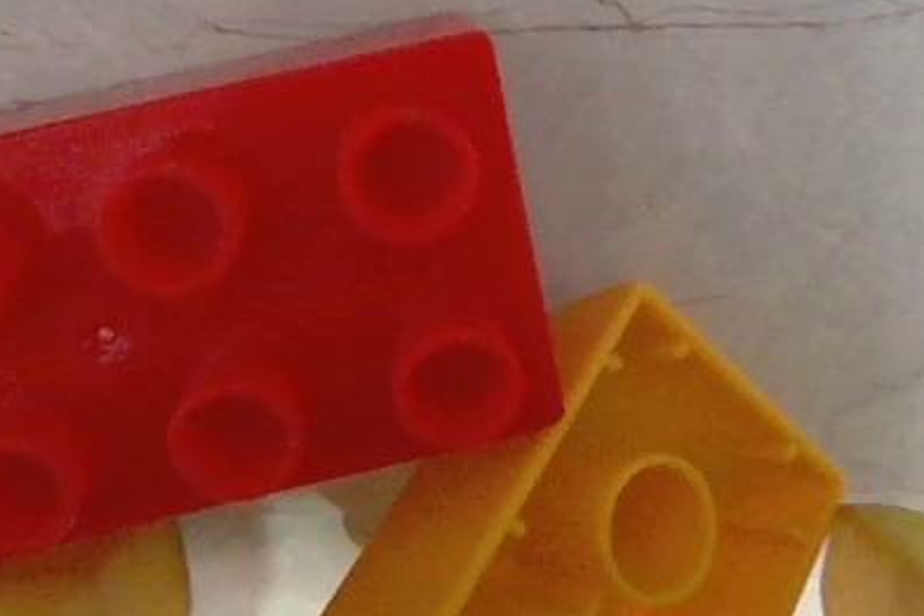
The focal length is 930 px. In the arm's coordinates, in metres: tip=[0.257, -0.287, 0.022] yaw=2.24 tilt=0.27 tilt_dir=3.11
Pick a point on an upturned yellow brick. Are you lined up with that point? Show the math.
Upturned yellow brick: at (574, 556)
Going straight down, the gripper lands at: (499, 556)
Error right in the picture ~ 0.005 m
Error up in the picture ~ 0.009 m
Picture right, in the arm's axes = (cos(yaw), sin(yaw)) = (cos(2.24), sin(2.24)) = (-0.620, 0.784)
Picture up, in the arm's axes = (-sin(yaw), cos(yaw)) = (-0.784, -0.620)
Move = error right * picture right + error up * picture up = 0.005 * (-0.620, 0.784) + 0.009 * (-0.784, -0.620) = (-0.010, -0.002) m
Goal = tip + move = (0.257, -0.287) + (-0.010, -0.002) = (0.247, -0.289) m
Distance to move = sqrt((-0.010)**2 + (-0.002)**2) = 0.010 m
Lined up (within 0.02 m)? 0.010 < 0.02, so yes
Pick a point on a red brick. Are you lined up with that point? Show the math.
Red brick: at (130, 311)
Going straight down, the gripper lands at: (499, 556)
Error right in the picture ~ -0.029 m
Error up in the picture ~ 0.034 m
Picture right, in the arm's axes = (cos(yaw), sin(yaw)) = (cos(2.24), sin(2.24)) = (-0.620, 0.784)
Picture up, in the arm's axes = (-sin(yaw), cos(yaw)) = (-0.784, -0.620)
Move = error right * picture right + error up * picture up = -0.029 * (-0.620, 0.784) + 0.034 * (-0.784, -0.620) = (-0.009, -0.044) m
Goal = tip + move = (0.257, -0.287) + (-0.009, -0.044) = (0.248, -0.331) m
Distance to move = sqrt((-0.009)**2 + (-0.044)**2) = 0.045 m
Lined up (within 0.02 m)? 0.045 >= 0.02, so no
